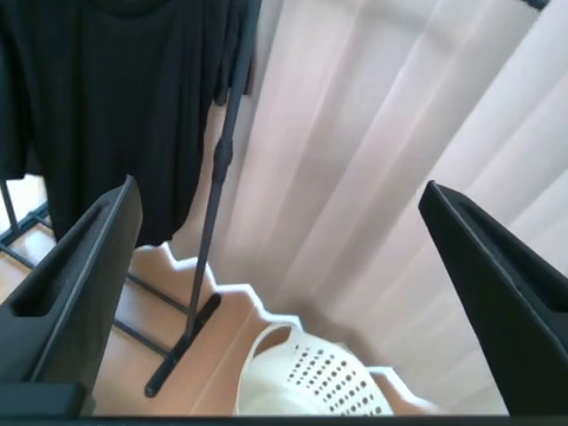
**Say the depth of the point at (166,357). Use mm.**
1135 millimetres.

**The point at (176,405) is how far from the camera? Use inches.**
41.8 inches.

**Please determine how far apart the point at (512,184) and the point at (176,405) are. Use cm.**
100.1 centimetres.

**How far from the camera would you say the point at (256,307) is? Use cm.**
134.3 centimetres.

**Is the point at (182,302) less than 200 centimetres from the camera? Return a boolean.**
True

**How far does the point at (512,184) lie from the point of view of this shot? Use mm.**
706 millimetres.

